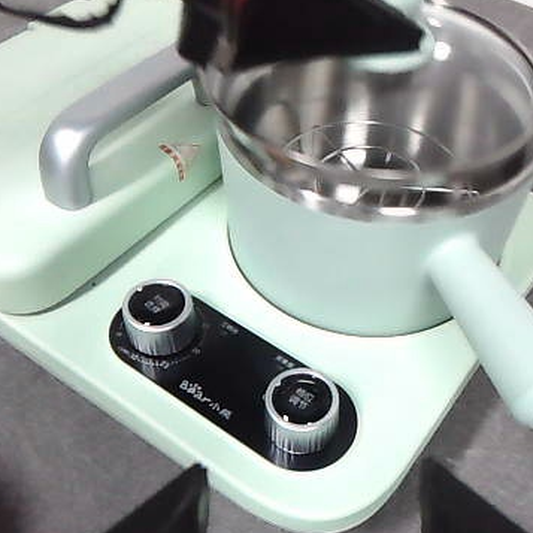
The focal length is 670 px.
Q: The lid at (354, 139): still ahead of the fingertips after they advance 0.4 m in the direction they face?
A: nope
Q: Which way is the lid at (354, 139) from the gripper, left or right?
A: right
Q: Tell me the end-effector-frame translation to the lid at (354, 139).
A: right: 0.023 m, then up: 0.032 m, then forward: 0.277 m
